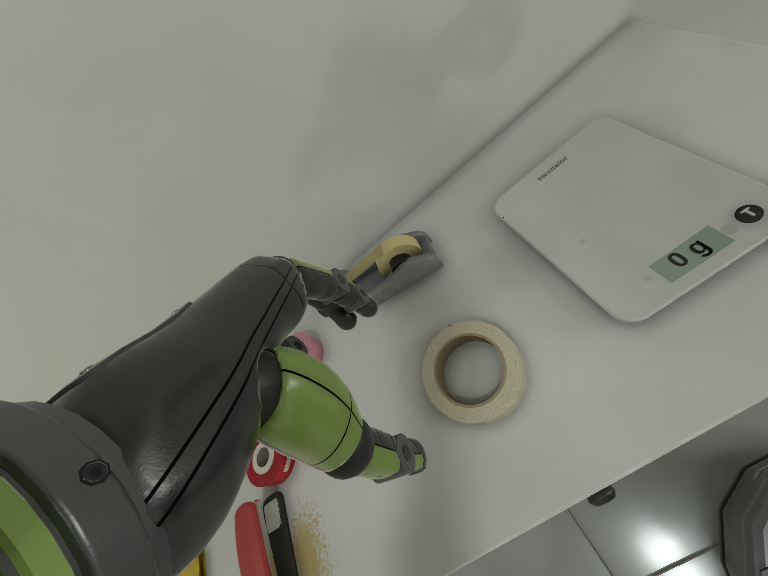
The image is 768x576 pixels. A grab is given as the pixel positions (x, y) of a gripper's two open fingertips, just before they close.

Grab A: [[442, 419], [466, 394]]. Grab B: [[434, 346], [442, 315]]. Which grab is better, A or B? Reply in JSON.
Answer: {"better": "A", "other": "finger_hits_object"}

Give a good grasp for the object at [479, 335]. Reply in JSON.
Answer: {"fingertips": [[445, 424], [463, 391]]}

